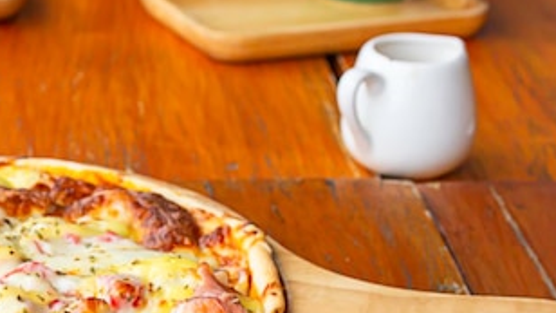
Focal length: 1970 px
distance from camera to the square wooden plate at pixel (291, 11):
44.8 in.
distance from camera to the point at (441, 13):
43.8 in.
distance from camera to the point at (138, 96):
40.8 in.
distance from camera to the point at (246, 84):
41.5 in.
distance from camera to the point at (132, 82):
41.6 in.
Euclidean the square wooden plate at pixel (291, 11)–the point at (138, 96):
5.9 in.
